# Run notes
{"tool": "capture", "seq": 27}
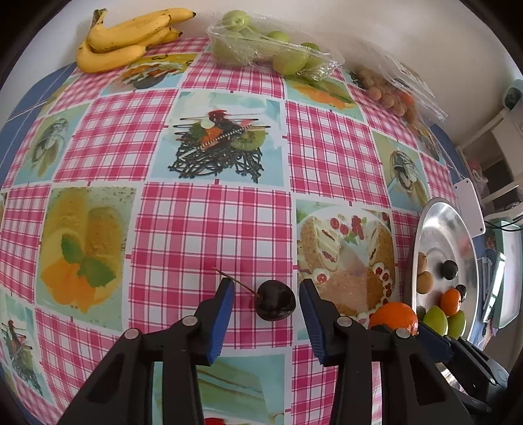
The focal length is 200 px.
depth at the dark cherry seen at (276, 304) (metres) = 0.124
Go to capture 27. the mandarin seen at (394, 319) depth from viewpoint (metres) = 0.102
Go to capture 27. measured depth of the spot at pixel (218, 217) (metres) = 0.150
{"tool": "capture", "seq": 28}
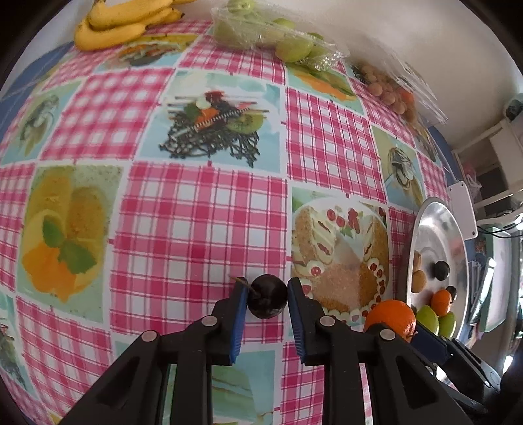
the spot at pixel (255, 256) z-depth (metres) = 0.139
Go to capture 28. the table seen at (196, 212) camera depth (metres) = 0.132
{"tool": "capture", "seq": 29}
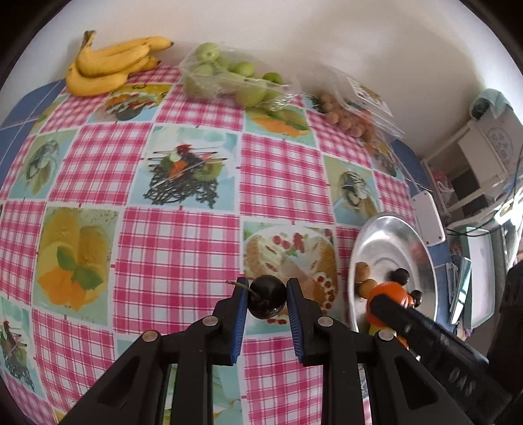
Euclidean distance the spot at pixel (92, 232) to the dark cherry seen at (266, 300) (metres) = 0.185
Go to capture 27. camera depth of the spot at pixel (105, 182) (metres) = 0.132
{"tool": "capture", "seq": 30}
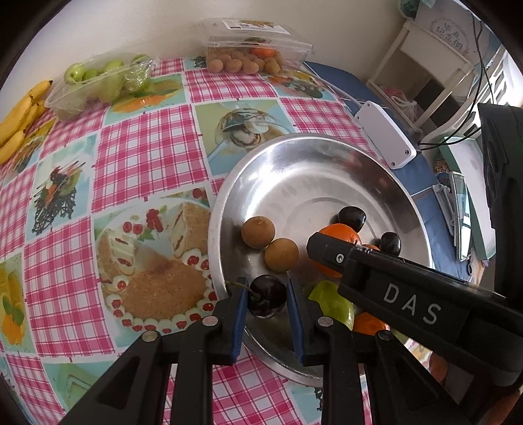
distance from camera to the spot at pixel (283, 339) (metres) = 0.138
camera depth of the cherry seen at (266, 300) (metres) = 0.117
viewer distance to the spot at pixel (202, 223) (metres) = 0.164
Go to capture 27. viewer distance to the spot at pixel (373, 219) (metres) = 0.186
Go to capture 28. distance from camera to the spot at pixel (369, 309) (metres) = 0.160
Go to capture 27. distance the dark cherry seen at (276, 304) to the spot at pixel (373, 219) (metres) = 0.135
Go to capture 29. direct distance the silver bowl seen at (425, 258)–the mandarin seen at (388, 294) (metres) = 0.236
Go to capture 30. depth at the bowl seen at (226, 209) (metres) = 0.139
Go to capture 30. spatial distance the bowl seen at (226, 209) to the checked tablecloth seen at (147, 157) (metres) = 0.117
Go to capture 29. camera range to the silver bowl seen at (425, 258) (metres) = 0.273
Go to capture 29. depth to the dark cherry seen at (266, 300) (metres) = 0.118
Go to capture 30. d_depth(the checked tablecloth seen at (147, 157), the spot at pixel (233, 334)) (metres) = 0.098
